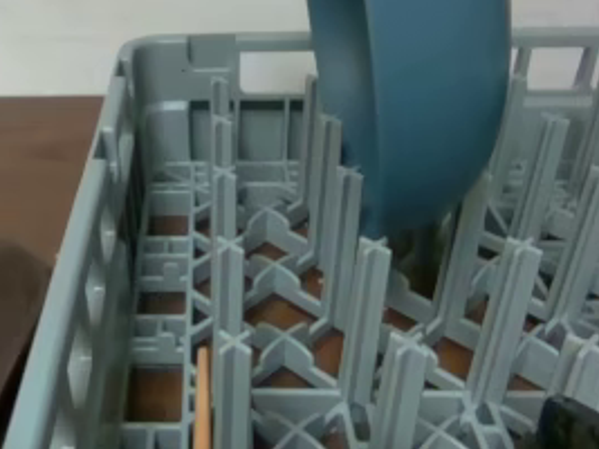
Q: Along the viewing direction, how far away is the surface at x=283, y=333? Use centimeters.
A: 33.2 cm.
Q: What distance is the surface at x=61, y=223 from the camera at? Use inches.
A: 17.0 in.
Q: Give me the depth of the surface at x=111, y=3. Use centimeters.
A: 54.8 cm.
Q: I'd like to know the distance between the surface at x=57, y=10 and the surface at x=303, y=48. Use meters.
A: 0.224 m.
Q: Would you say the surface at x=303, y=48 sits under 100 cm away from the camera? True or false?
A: True.
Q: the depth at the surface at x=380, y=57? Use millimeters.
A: 219 mm.
